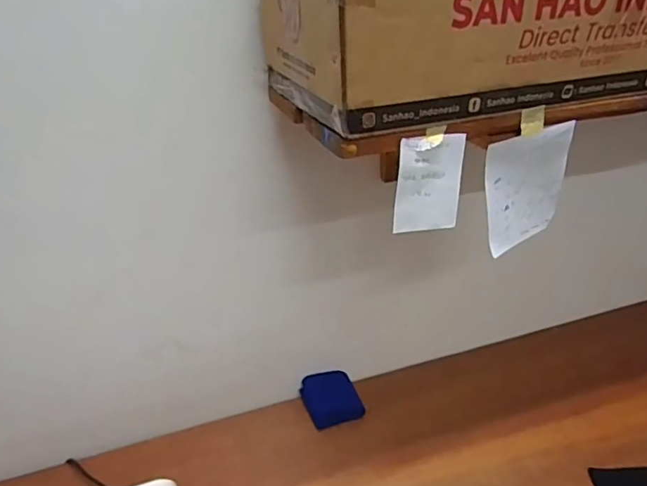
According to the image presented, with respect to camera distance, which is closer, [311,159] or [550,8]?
[550,8]

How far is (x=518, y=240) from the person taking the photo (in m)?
0.681

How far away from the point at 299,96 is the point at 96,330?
1.804 ft

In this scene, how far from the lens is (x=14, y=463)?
3.206 ft

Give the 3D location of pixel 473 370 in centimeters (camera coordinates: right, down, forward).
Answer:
(34.8, 29.7, 119.5)

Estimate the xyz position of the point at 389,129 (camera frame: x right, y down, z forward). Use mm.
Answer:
(67, -113, 555)

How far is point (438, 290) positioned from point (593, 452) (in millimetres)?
449

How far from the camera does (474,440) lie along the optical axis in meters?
1.008

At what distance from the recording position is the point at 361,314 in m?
1.140

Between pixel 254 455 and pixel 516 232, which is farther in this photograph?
pixel 254 455

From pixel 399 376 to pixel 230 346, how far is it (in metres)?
0.394

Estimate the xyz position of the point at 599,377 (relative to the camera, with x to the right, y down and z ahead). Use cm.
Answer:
(62.5, 30.6, 116.3)

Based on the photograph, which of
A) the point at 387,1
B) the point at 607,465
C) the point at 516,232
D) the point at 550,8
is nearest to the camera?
the point at 387,1

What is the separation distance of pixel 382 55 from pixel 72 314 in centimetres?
65.8

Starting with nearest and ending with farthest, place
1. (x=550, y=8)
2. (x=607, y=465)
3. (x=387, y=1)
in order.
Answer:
(x=387, y=1) < (x=550, y=8) < (x=607, y=465)

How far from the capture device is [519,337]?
1.289 metres

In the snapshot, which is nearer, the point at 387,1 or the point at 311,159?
the point at 387,1

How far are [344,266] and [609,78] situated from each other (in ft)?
1.938

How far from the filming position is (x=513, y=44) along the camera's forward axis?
1.840ft

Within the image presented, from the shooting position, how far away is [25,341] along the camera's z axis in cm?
85.7

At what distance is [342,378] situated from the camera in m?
1.139

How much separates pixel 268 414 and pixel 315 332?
0.200 metres

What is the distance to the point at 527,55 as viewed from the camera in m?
0.572
